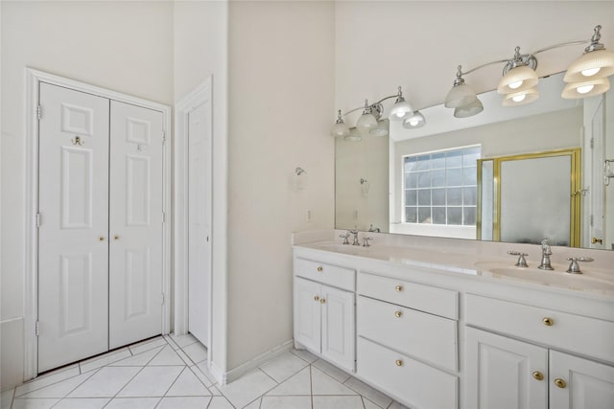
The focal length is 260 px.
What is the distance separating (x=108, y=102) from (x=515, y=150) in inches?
112

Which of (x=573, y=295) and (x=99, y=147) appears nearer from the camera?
(x=573, y=295)

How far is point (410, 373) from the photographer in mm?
1339

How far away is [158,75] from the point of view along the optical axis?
2.26 metres

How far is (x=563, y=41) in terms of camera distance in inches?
52.9

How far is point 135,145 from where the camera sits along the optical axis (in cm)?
212

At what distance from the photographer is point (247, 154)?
1775 mm

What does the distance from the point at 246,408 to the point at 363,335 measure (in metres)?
0.78

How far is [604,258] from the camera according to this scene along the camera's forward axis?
1.24m

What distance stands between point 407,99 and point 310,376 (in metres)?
2.11

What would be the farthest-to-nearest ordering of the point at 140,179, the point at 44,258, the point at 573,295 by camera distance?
the point at 140,179 > the point at 44,258 > the point at 573,295

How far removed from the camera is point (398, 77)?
199 centimetres

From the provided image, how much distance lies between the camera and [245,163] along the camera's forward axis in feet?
5.77

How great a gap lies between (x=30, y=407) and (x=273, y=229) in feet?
5.55

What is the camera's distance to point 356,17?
226 cm

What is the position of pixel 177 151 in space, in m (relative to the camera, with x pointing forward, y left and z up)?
(2.28, 1.15, 0.47)

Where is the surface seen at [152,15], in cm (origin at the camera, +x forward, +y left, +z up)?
(221, 134, 163)

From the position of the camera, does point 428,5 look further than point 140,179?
No

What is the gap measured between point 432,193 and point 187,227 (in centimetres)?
204

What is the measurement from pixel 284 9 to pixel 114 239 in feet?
7.42

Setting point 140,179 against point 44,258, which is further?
point 140,179

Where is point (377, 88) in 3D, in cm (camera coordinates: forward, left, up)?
(213, -59, 97)

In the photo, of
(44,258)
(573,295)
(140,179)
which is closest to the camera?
(573,295)
